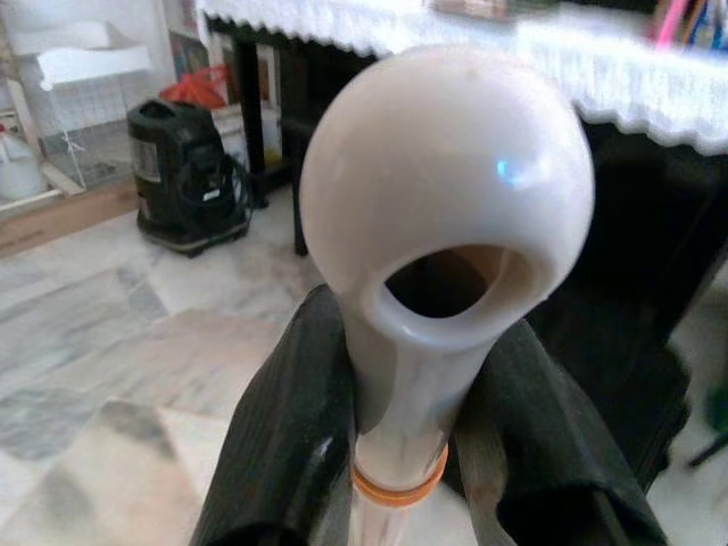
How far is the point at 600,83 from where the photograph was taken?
81.3 cm

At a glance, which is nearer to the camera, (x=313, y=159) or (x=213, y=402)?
(x=313, y=159)

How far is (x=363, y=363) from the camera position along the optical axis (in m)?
0.07

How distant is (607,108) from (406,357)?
0.92 metres

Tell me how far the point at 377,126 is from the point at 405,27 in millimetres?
1048

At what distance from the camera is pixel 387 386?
0.07 m

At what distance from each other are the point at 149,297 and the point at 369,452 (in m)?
1.29

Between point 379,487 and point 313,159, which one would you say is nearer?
point 313,159

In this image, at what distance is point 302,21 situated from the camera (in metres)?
1.10

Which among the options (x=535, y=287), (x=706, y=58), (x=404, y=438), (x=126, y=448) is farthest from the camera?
(x=126, y=448)

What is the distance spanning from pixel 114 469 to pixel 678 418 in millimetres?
1084

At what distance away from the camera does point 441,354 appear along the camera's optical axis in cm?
6.1

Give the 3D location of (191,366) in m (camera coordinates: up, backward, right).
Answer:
(-0.210, -1.081, -0.411)

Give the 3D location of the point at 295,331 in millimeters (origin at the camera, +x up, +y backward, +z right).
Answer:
(-9, -78, -12)

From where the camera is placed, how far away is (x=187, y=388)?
103.5 centimetres

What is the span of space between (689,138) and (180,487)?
111.3cm

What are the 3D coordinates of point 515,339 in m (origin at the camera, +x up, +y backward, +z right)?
(-0.010, -0.071, 0.023)

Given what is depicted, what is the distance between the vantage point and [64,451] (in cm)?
90.7

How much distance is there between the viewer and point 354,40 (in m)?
1.04

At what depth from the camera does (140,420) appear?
96.5cm

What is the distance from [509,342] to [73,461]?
1.07m

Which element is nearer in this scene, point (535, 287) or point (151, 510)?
point (535, 287)

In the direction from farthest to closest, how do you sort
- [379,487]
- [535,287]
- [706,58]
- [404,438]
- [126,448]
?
[126,448]
[706,58]
[379,487]
[404,438]
[535,287]
